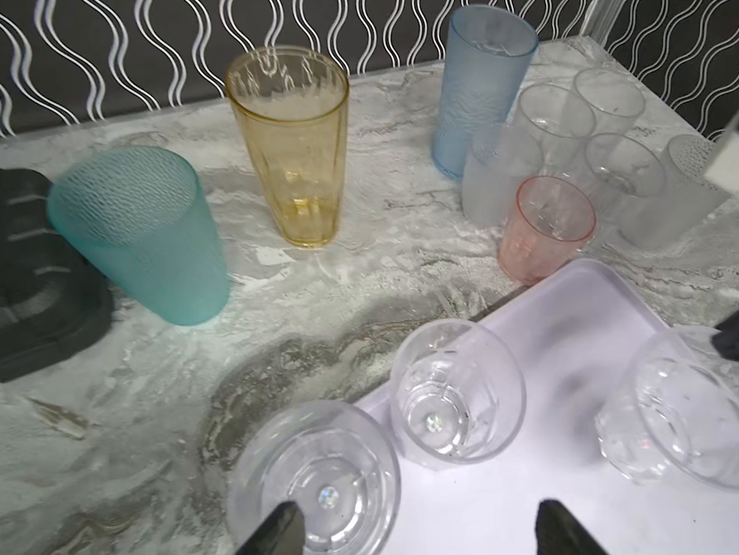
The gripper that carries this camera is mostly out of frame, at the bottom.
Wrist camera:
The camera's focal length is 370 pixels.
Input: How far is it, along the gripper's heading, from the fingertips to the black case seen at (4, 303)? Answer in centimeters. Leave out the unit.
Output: 14.5
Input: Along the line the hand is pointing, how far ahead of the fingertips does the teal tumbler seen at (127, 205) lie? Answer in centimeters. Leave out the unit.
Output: 20.5
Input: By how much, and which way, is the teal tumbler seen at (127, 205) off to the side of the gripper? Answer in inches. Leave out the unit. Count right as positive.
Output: -8.2
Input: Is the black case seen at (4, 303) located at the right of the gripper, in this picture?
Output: No
